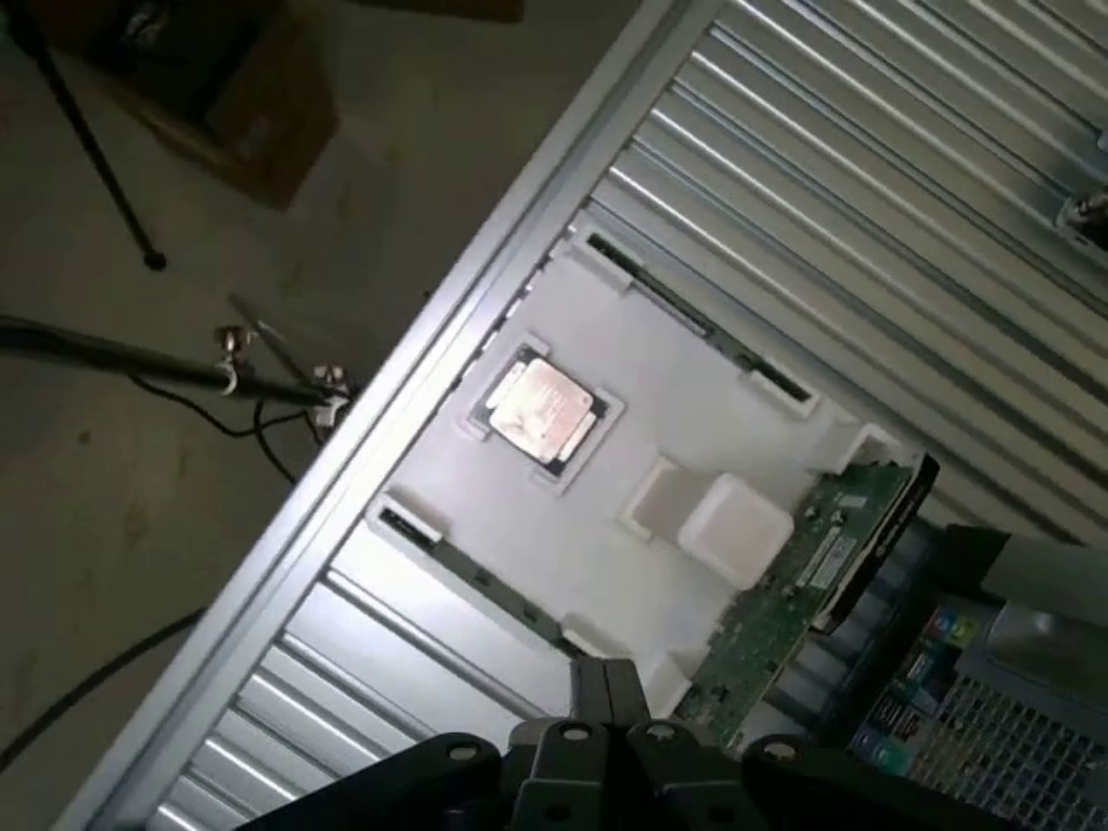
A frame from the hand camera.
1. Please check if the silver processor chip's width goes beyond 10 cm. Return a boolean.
false
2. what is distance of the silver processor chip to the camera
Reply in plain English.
The silver processor chip has a depth from the camera of 33.9 cm.
